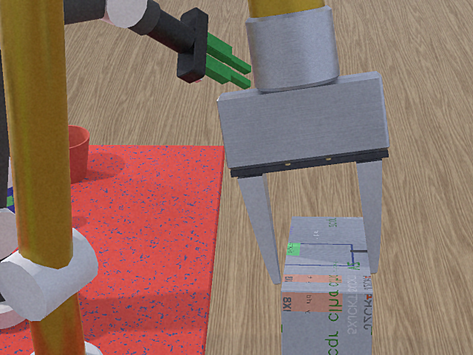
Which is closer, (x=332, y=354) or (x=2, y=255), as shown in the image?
(x=332, y=354)

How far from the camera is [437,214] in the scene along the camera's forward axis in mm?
3047

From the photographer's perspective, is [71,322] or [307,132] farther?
[71,322]

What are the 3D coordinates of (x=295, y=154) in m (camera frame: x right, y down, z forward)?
(0.049, -0.019, 0.692)

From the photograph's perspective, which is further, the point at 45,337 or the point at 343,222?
the point at 45,337

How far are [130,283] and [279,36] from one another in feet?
2.218

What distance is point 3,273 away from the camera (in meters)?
0.940

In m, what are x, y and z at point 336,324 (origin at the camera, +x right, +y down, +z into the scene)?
(0.076, 0.111, 0.632)

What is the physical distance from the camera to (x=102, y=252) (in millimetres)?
1307

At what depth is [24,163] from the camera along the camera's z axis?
2.783ft

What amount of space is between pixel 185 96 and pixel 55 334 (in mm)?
3015

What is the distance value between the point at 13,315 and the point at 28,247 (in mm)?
272

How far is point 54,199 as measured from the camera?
879 millimetres

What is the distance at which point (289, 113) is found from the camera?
0.684 meters

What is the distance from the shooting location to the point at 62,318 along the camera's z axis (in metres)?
0.970

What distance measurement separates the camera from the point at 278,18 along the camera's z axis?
644 millimetres

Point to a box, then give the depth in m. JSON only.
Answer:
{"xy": [327, 288], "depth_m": 0.633}

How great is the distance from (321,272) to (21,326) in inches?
24.68
